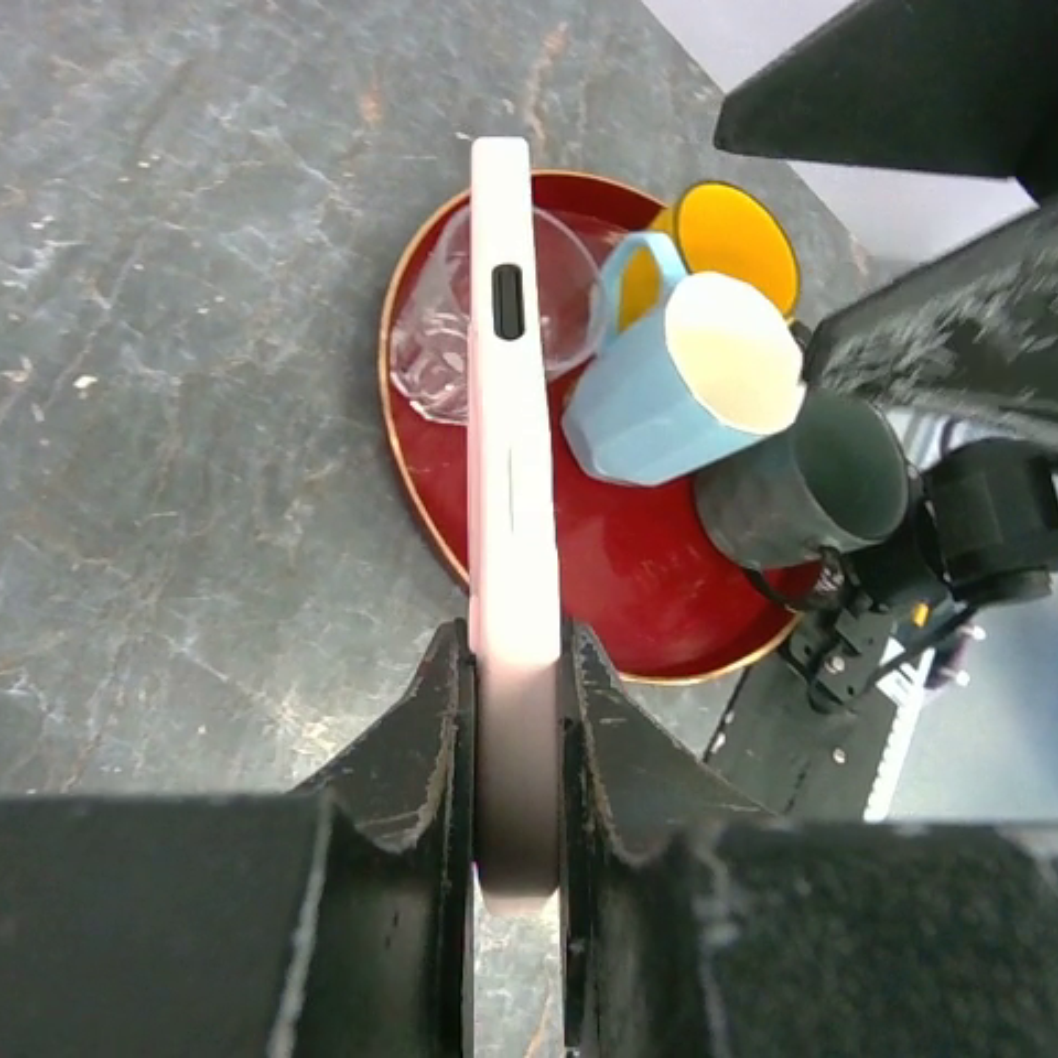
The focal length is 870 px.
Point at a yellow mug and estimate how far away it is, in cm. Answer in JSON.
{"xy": [726, 232], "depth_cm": 47.8}
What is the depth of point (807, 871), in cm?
3.3
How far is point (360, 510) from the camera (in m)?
0.413
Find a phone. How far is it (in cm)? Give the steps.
Position in the image: (514, 583)
Opposite edges: (470, 525), (554, 523)
Apparent size = sqrt((554 - 470)**2 + (525 - 523)**2) = 84 px
True size ~ 1.3 cm
Distance = focal length * true size / apparent size = 870 * 1.3 / 84 = 13.5 cm
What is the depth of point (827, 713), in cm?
52.0
